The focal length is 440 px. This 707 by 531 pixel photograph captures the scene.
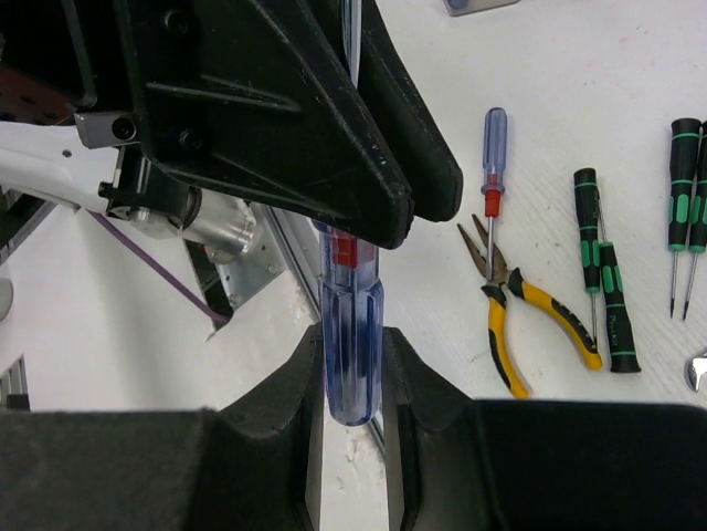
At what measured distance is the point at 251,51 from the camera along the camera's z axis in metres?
0.10

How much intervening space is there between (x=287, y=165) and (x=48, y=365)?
0.74 m

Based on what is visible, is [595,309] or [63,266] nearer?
[595,309]

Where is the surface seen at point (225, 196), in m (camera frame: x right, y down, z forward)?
(-0.145, -0.078, 0.471)

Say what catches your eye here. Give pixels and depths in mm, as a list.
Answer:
- table (597, 66): 367 mm

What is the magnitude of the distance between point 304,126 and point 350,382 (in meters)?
0.08

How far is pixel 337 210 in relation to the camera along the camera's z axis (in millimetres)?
103

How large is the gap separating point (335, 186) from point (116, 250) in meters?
0.64

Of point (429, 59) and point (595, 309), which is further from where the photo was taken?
point (429, 59)

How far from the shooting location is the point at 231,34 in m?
0.10

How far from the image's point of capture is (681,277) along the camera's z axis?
30.8 centimetres

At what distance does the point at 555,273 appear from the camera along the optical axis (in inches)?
13.72

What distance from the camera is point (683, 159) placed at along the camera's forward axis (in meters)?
0.31

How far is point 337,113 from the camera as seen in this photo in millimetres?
91

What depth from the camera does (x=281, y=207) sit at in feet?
0.38

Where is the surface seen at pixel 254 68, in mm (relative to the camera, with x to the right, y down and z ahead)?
(-24, -47, 100)

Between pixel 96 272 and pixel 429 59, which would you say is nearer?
pixel 429 59

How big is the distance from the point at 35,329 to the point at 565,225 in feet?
2.58
